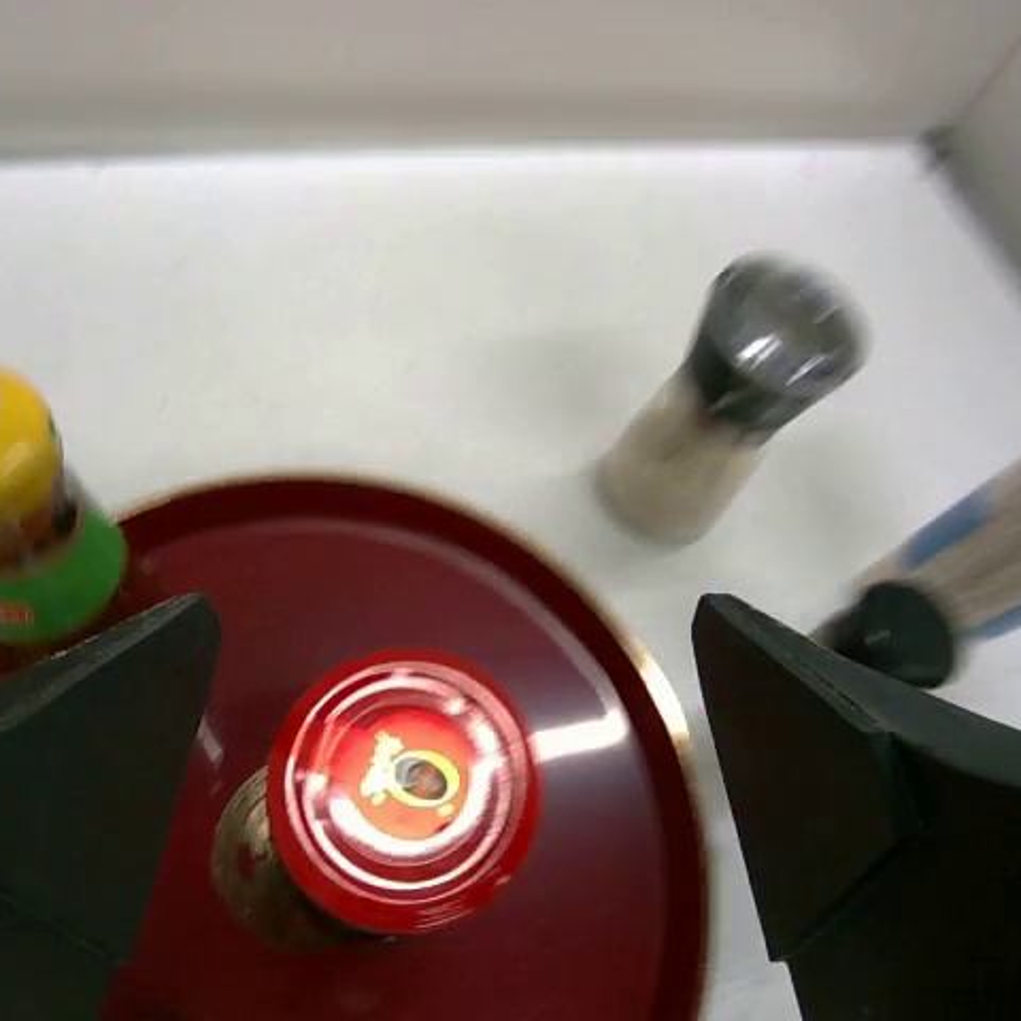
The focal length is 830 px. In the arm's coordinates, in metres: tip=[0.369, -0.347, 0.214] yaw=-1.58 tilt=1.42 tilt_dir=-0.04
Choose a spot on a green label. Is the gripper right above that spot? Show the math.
Green label: pixel (43, 586)
Where the gripper would land: (402, 720)
Offset right in the image ~ -0.085 m
Offset up in the image ~ 0.021 m
Image right, in the arm's axes = (cos(yaw), sin(yaw)) = (cos(-1.58), sin(-1.58)) = (-0.009, -1.000)
Image up, in the arm's axes = (-sin(yaw), cos(yaw)) = (1.000, -0.009)
Move = offset right * image right + offset up * image up = -0.085 * (-0.009, -1.000) + 0.021 * (1.000, -0.009) = (0.022, 0.085) m
Goal = tip + move = (0.369, -0.347) + (0.022, 0.085) = (0.391, -0.262) m
Distance to move = sqrt(0.022**2 + 0.085**2) = 0.088 m
Lined up (within 0.02 m)? 0.088 >= 0.02, so no
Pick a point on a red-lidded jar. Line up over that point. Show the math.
Red-lidded jar: pixel (398, 794)
Where the gripper would land: (402, 720)
Offset right in the image ~ 0.000 m
Offset up in the image ~ -0.018 m
Image right, in the arm's axes = (cos(yaw), sin(yaw)) = (cos(-1.58), sin(-1.58)) = (-0.009, -1.000)
Image up, in the arm's axes = (-sin(yaw), cos(yaw)) = (1.000, -0.009)
Move = offset right * image right + offset up * image up = 0.000 * (-0.009, -1.000) + (-0.018) * (1.000, -0.009) = (-0.018, 0.000) m
Goal = tip + move = (0.369, -0.347) + (-0.018, 0.000) = (0.351, -0.347) m
Distance to move = sqrt((-0.018)**2 + 0.000**2) = 0.018 m
Lined up before the move (within 0.02 m)? 0.018 < 0.02, so yes
